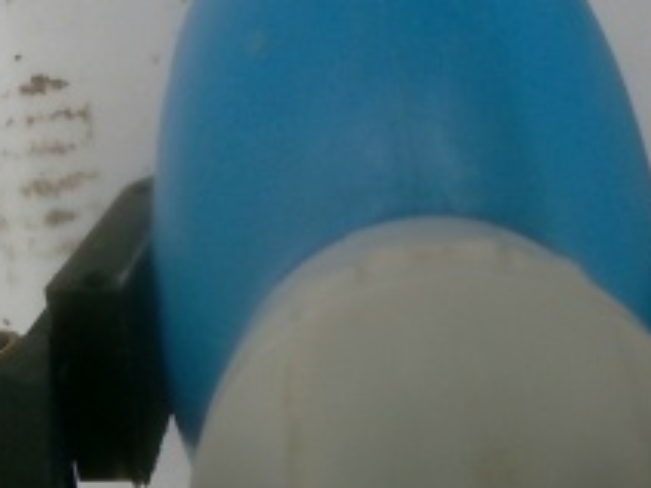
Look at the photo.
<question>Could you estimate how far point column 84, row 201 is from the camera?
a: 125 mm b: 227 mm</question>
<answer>b: 227 mm</answer>
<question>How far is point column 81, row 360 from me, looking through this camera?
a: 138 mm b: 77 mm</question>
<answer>b: 77 mm</answer>
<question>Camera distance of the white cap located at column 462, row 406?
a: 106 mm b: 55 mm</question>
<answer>b: 55 mm</answer>
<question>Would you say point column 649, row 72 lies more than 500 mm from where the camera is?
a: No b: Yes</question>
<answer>a: No</answer>
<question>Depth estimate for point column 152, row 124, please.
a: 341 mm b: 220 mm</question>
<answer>b: 220 mm</answer>
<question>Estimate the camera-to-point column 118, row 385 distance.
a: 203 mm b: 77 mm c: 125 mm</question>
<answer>b: 77 mm</answer>
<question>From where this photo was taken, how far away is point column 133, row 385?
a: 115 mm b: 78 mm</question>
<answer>b: 78 mm</answer>
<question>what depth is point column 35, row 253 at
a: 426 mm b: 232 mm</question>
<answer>b: 232 mm</answer>
